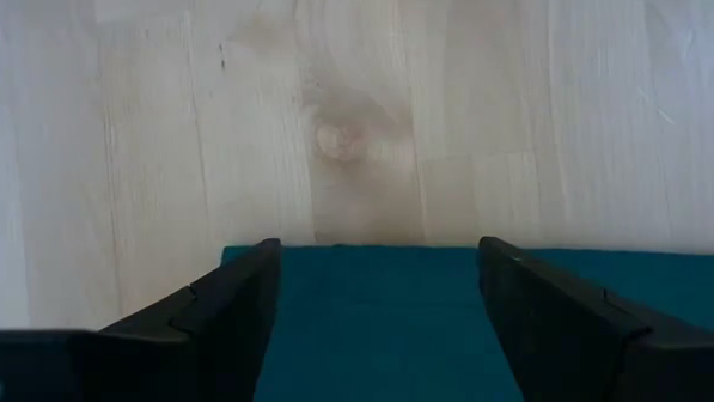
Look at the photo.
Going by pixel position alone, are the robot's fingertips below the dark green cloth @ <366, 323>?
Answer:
no
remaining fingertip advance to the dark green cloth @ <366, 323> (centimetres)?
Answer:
approx. 2.6 centimetres
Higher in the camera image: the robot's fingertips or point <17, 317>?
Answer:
the robot's fingertips
